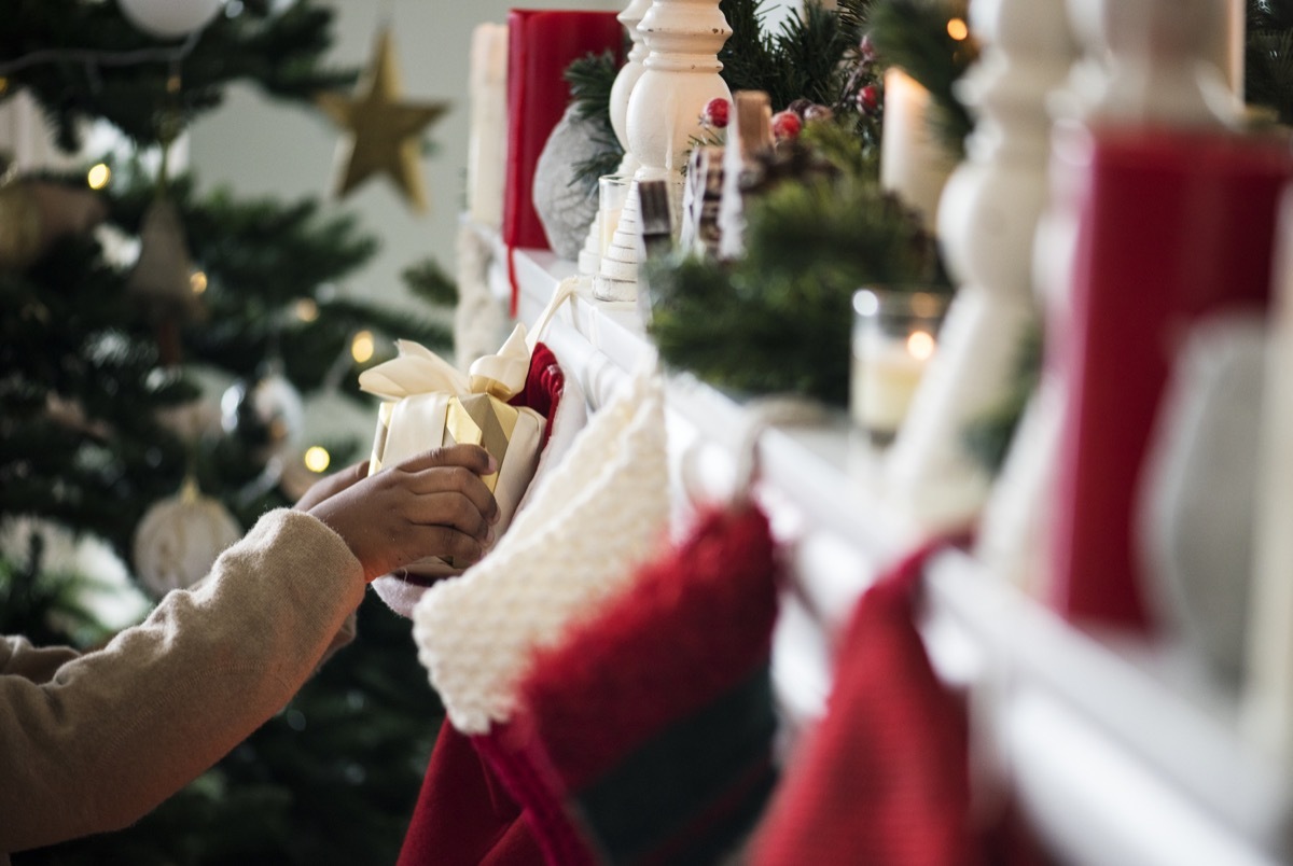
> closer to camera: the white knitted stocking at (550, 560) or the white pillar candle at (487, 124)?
white knitted stocking
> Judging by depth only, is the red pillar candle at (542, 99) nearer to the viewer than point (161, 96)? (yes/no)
yes
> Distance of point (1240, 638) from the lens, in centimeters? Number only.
74.1
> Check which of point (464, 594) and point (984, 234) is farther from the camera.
point (464, 594)
